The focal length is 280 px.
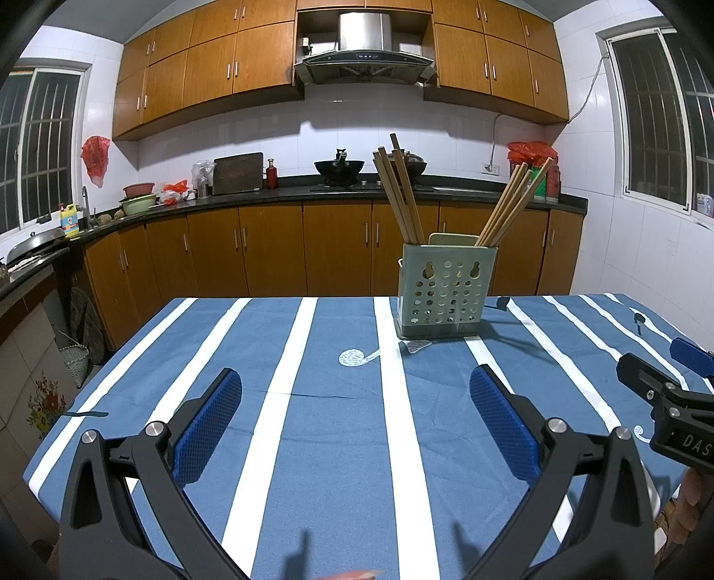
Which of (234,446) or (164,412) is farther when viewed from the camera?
(164,412)

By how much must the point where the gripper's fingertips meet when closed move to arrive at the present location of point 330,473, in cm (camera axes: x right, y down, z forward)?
(-2.2, 12.5, 7.0)

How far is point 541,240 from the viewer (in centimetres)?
151.4

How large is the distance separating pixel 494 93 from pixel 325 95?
3.975 ft

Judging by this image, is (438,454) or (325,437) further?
(325,437)

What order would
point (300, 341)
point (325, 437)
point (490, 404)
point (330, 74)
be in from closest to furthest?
1. point (490, 404)
2. point (325, 437)
3. point (300, 341)
4. point (330, 74)

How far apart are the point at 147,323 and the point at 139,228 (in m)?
1.52

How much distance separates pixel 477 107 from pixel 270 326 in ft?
7.25

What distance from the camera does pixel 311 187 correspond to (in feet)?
5.70

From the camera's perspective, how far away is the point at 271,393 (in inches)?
11.51

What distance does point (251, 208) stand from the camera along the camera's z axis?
4.729 feet

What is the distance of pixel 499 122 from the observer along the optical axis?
67.45 inches

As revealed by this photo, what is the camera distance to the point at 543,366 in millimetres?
316

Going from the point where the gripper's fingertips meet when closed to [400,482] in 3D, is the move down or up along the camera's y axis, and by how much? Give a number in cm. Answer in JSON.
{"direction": "down", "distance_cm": 13.0}

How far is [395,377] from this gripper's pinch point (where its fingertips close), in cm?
21.1

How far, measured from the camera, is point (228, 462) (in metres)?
0.20

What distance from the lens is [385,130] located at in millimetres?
1785

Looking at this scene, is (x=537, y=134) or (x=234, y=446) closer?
(x=234, y=446)

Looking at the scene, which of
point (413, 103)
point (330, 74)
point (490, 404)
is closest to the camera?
point (490, 404)

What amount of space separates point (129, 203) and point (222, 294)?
47.71 inches

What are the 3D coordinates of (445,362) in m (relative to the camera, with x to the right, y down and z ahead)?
(0.120, 0.097, 0.347)

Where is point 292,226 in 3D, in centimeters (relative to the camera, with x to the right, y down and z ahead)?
(-35.3, -35.4, 149.2)

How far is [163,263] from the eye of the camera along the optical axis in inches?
61.27

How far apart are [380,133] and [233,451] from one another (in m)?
2.07

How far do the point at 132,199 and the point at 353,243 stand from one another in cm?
188.5

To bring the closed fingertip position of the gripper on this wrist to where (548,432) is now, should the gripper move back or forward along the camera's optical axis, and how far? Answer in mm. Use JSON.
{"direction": "back", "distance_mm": 71}

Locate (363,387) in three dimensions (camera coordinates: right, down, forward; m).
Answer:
(0.009, 0.114, 0.307)
